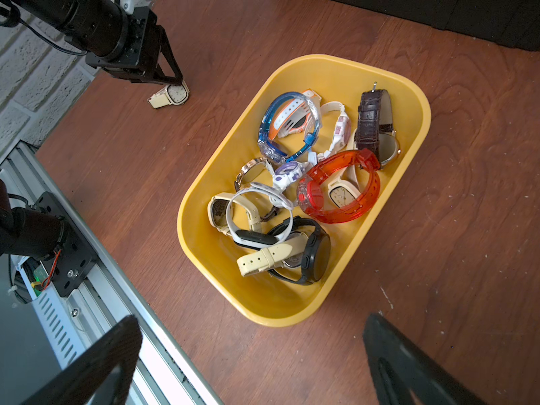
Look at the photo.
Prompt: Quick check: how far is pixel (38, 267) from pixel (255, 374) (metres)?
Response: ~0.361 m

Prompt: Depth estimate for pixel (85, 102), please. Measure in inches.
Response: ~18.0 in

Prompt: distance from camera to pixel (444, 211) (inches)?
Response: ~9.2 in

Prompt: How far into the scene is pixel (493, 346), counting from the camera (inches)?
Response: ~7.7 in

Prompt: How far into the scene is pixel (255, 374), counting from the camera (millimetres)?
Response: ~230 mm

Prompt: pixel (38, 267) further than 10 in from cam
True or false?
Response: true

